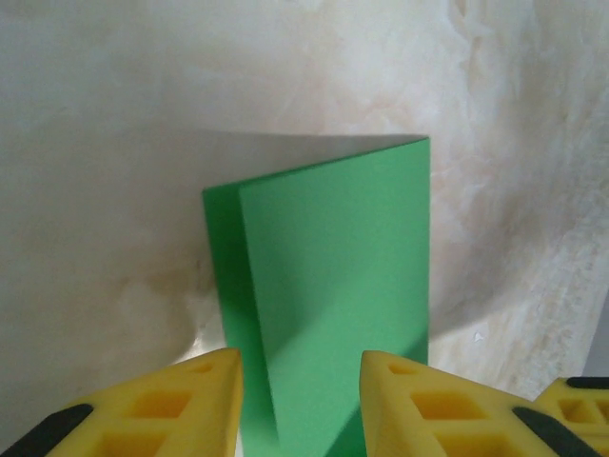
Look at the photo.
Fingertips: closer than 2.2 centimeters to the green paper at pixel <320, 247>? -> No.
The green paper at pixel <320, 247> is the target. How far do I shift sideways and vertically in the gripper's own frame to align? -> Right: 0.5 centimeters; up: 2.2 centimeters.
